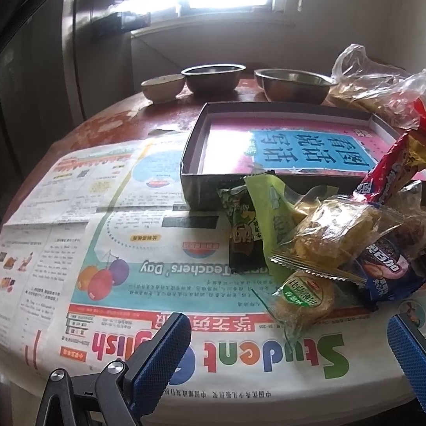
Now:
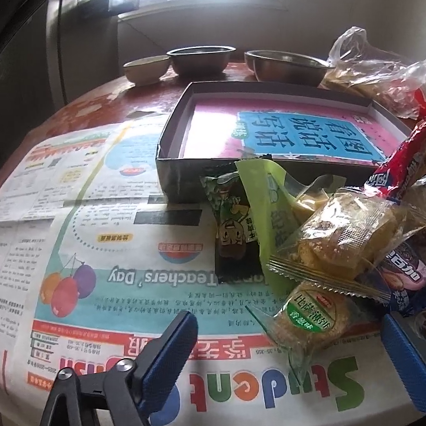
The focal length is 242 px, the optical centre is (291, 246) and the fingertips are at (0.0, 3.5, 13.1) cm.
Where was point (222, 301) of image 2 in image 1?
[234, 287]
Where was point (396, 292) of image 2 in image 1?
[376, 280]
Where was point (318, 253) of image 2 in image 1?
[308, 246]
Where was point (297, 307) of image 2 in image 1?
[291, 288]
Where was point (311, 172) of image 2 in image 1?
[308, 184]
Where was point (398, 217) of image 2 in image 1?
[374, 217]
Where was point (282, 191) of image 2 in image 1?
[282, 200]
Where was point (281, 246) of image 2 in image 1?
[280, 243]
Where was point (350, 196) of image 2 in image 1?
[336, 202]
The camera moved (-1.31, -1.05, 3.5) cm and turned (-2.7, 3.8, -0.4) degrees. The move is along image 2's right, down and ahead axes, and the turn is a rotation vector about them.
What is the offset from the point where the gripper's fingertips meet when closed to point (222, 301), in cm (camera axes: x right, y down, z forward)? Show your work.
In image 1: (234, 287)
Lens distortion: small
Without the rotation = (234, 287) rotated by (2.7, -3.8, 0.4) degrees = (217, 276)
Parallax in y = 276 - 301 = -25 px
Pixels from centre = 276 - 246 = 30 px
Depth = (focal length * move down - pixels from centre * move ahead) / parallax = (242 * (-1.05) - 30 * 3.5) / (-25) = (-254.1 - 105) / (-25) = -359.1 / (-25) = 14.4 cm
Right of the camera: about -4.3 cm
Down from the camera: about 3.4 cm
Offset = (right, down, depth) - fingertips = (-4.3, 3.4, 14.4) - (0.0, 3.5, 13.1) = (-4.3, -0.1, 1.3) cm
Between the fingers? maybe
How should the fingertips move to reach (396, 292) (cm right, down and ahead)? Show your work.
In image 1: (376, 280)
Lens distortion: too large to triangulate
Depth: about 12.9 cm
Right of the camera: about 6.1 cm
Down from the camera: about 2.6 cm
Offset = (right, down, depth) - fingertips = (6.1, 2.6, 12.9) - (0.0, 3.5, 13.1) = (6.1, -0.9, -0.2) cm
Between the fingers? no
